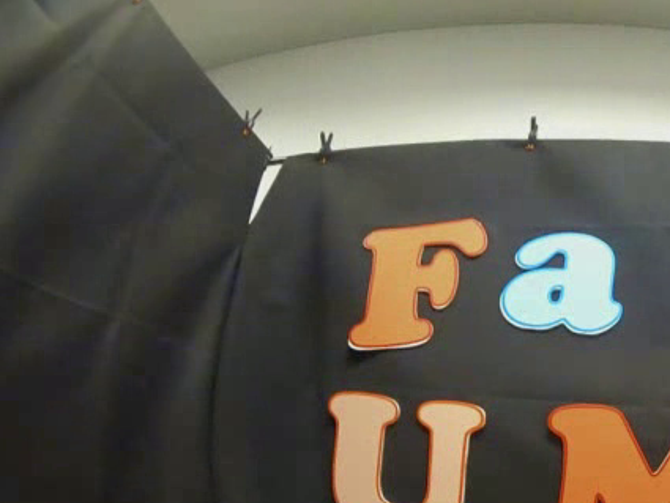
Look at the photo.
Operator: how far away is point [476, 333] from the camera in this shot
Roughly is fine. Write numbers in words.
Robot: Eighty-four centimetres
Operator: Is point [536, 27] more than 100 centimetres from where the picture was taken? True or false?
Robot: True
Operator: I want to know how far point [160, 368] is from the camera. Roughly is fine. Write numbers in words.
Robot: Ninety-seven centimetres
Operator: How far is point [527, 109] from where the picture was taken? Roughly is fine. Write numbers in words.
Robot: One hundred eighty-six centimetres
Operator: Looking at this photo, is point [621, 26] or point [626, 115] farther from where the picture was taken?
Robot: Point [621, 26]
